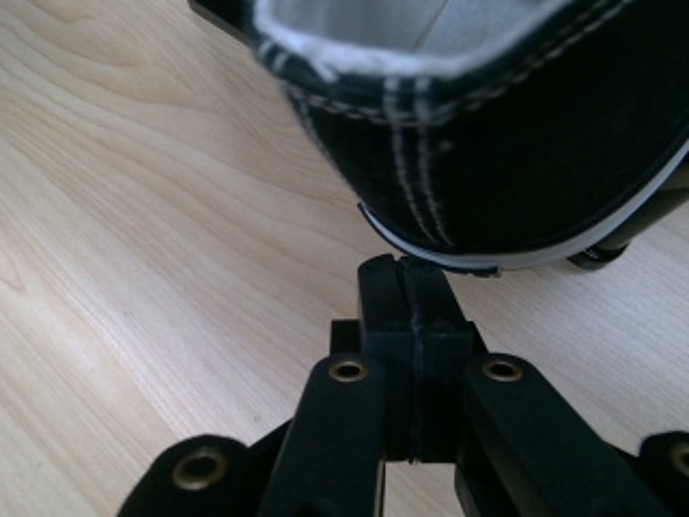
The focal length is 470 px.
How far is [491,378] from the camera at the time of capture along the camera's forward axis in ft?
0.229

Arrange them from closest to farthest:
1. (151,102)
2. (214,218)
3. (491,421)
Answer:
(491,421) → (214,218) → (151,102)

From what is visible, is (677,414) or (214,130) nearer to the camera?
(677,414)

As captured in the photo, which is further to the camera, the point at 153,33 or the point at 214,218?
the point at 153,33

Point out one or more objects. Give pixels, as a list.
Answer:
- black sneaker (539, 130)

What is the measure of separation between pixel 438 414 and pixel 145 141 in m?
0.232

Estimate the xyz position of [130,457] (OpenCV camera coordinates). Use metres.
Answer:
(-0.097, 0.090, 0.213)

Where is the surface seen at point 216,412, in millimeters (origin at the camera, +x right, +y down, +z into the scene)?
(-58, 70, 214)

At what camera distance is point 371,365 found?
0.242 feet

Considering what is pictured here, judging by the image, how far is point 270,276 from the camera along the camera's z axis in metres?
0.227

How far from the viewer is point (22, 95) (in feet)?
0.893

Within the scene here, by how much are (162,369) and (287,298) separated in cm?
6.7

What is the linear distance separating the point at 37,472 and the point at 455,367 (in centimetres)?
22.4

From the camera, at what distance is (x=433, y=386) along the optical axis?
80mm

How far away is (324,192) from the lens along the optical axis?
235mm

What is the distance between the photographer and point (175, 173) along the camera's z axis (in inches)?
9.75

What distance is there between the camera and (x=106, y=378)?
224 mm

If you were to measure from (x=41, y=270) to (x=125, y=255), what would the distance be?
45mm
